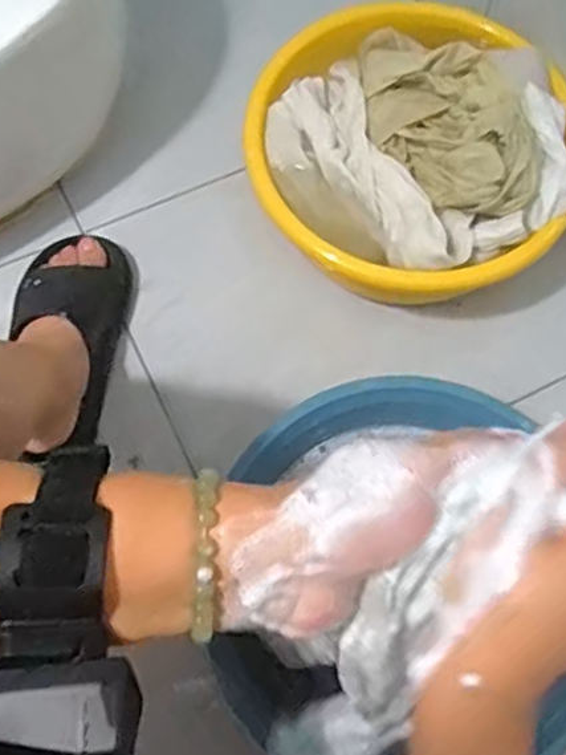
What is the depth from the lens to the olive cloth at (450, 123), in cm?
74.6
